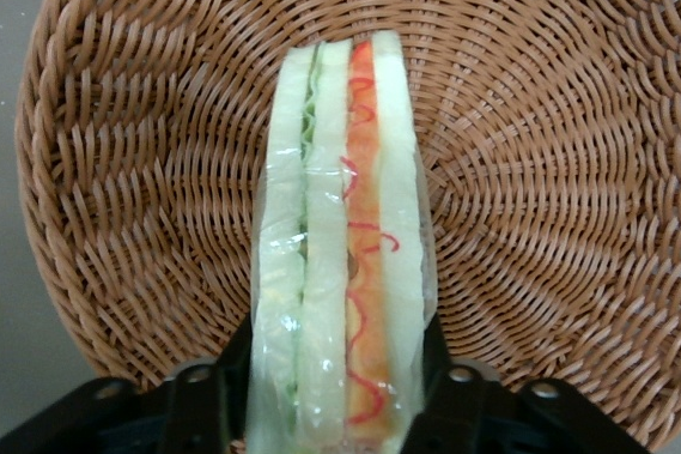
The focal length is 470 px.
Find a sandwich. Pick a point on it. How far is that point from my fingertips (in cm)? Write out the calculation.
Where the fingertips would meet: pixel (345, 333), depth ~ 16.3 cm
Sandwich: pixel (342, 252), depth ~ 13.8 cm
Ahead = object depth - fingertip depth = 13.8 - 16.3 = -2.5 cm
Right of the fingertips ~ 0.1 cm
Down from the fingertips ~ -3.2 cm
Total distance = sqrt(ahead**2 + right**2 + down**2) = sqrt((-2.5)**2 + 0.1**2 + (-3.2)**2) = 4.1 cm
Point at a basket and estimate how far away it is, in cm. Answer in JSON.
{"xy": [569, 131], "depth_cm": 20.3}
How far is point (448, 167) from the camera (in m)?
0.212
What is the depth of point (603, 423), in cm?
9.6
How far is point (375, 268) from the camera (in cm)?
13.7
